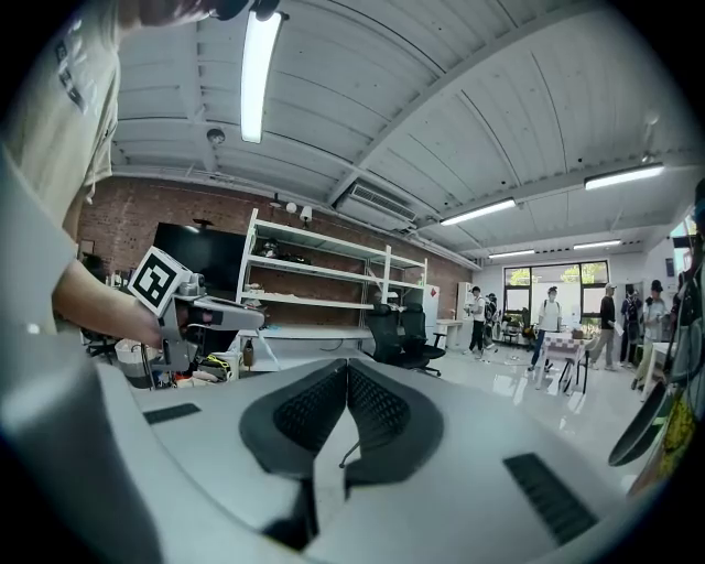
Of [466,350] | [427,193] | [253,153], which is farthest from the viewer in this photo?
[466,350]

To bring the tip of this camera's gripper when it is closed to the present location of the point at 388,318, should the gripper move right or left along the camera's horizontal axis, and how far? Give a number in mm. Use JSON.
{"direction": "right", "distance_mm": 512}

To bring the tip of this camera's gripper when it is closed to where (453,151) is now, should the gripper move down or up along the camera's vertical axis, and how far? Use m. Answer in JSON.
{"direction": "up", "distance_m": 1.569}

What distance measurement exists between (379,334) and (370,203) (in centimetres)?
193.1

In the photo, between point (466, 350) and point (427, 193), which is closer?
point (427, 193)

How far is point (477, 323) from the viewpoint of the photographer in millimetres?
3657

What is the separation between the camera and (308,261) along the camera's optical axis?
6.968ft

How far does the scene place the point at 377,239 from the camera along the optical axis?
3322mm

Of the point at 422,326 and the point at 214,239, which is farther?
the point at 422,326

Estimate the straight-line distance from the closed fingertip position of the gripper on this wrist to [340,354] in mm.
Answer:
2713

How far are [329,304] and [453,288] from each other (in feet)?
13.85

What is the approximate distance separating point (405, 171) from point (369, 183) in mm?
615

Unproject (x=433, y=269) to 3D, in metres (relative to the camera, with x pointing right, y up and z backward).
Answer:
(2.141, 0.293, -4.207)

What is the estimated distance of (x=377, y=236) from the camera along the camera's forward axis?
10.909 ft

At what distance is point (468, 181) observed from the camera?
1904 millimetres

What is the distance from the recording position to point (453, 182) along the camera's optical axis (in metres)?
2.02

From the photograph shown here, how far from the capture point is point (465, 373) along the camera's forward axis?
2332mm

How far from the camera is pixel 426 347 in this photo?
7.780 ft

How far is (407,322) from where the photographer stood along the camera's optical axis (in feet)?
8.44

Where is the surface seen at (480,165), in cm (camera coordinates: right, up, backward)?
(161.9, 145.8, -156.1)

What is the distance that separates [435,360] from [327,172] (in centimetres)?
391.9

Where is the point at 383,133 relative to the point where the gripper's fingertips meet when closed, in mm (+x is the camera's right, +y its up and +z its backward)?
(321, 1569, -1275)

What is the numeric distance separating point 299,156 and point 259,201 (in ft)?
3.02

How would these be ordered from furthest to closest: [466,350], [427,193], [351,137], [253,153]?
[466,350], [427,193], [253,153], [351,137]

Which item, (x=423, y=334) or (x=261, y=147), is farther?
(x=423, y=334)

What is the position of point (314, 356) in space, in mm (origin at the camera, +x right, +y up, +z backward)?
(-584, -1140, -2332)

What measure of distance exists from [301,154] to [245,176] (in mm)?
1226
